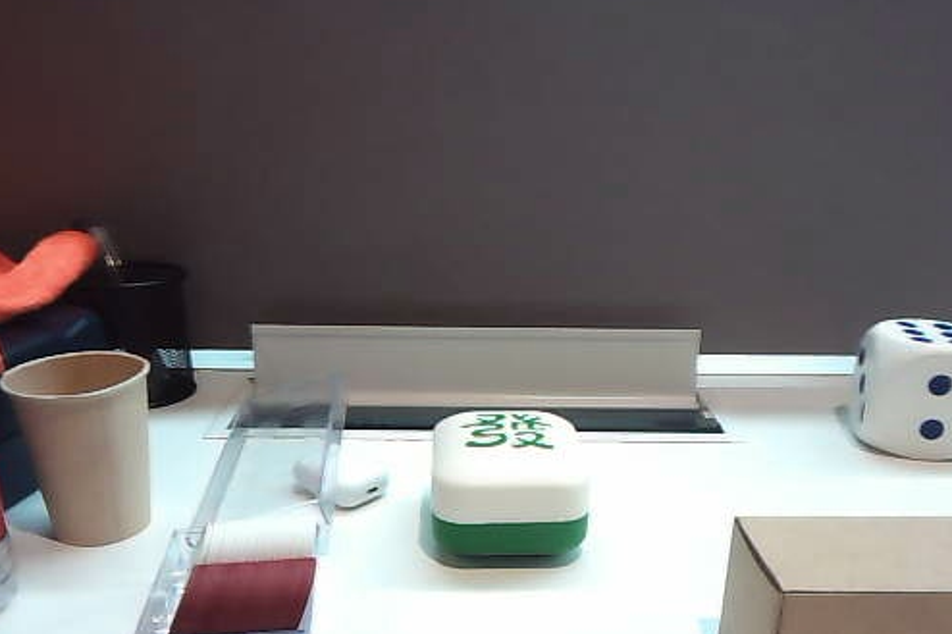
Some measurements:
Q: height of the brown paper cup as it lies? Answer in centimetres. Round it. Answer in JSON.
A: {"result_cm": 9}
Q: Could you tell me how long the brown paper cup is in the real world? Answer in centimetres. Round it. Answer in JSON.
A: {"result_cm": 11}
